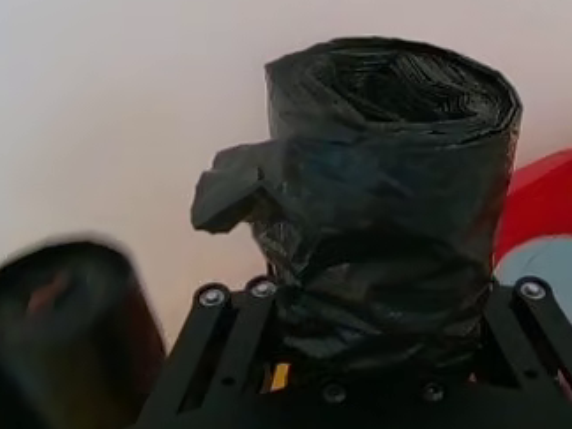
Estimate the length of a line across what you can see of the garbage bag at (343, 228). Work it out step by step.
Actual size ≈ 6.5 cm
Opposite edges: (316, 368), (381, 37)
Size in pixels = √((381 − 316)² + (368 − 37)²) = 337 px
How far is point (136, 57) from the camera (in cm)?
28.0
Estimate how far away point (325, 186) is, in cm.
11.5
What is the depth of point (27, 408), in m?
0.173
